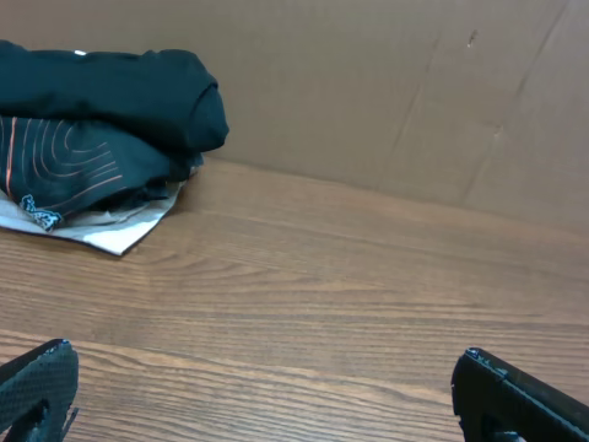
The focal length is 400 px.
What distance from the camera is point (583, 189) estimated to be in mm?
673

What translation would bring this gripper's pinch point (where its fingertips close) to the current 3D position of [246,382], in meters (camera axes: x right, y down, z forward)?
(-0.028, 0.082, 0.189)

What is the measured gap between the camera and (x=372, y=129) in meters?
0.599

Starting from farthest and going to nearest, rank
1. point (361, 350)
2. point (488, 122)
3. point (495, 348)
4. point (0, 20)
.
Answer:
point (488, 122) → point (0, 20) → point (495, 348) → point (361, 350)

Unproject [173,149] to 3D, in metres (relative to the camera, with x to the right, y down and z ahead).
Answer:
(-0.120, -0.071, 0.386)

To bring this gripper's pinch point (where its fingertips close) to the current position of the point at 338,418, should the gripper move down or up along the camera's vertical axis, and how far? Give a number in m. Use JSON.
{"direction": "down", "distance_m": 0.104}

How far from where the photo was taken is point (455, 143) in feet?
2.026

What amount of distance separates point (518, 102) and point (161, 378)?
23.36 inches

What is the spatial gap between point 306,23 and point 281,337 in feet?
1.314

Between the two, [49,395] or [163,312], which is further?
[163,312]

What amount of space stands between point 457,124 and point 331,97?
0.630 feet

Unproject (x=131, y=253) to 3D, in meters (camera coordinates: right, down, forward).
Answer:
(-0.156, 0.031, 0.371)

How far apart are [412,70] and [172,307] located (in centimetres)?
44.9

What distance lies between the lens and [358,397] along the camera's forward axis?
0.300 meters

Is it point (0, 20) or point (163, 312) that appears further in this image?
point (0, 20)

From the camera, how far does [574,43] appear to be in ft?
1.818

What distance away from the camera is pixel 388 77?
0.561m

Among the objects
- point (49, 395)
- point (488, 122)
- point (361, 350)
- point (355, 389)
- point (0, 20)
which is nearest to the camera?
point (49, 395)

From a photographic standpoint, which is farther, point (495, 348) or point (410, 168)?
point (410, 168)

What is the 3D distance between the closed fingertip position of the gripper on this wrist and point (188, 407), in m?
0.195

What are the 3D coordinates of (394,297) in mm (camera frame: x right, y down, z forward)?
(102, 79, 416)

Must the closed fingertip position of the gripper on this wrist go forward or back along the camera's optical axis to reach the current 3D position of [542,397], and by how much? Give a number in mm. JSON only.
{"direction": "back", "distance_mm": 24}

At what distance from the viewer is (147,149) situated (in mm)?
368

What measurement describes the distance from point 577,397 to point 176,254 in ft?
1.253

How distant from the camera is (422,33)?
0.534 meters

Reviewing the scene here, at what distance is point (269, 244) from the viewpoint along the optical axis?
442 millimetres

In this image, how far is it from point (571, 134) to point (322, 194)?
0.386m
